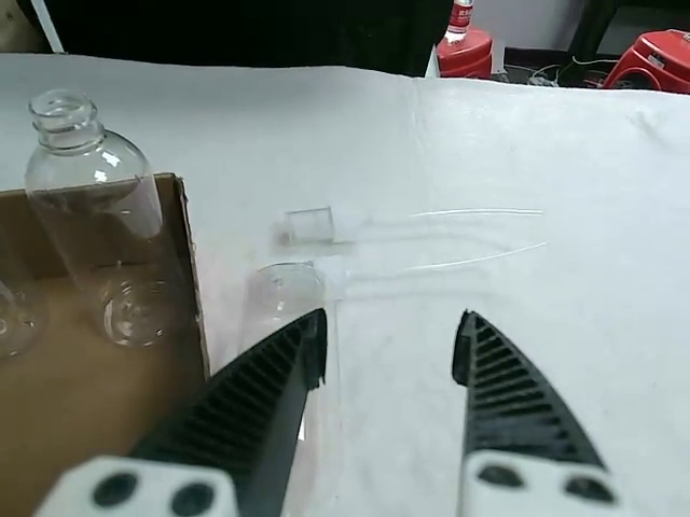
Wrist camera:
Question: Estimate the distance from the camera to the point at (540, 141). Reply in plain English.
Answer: About 15.2 inches from the camera.

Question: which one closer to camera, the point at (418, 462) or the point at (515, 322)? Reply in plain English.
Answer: It's the point at (418, 462).

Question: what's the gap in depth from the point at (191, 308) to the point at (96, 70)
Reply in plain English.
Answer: The gap is 6.5 inches.

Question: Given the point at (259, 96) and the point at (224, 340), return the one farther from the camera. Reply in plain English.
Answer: It's the point at (259, 96).

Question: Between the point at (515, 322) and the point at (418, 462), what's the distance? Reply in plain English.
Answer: Just about 3.8 inches.

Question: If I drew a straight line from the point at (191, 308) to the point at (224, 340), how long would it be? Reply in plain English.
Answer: Looks like 0.9 inches.

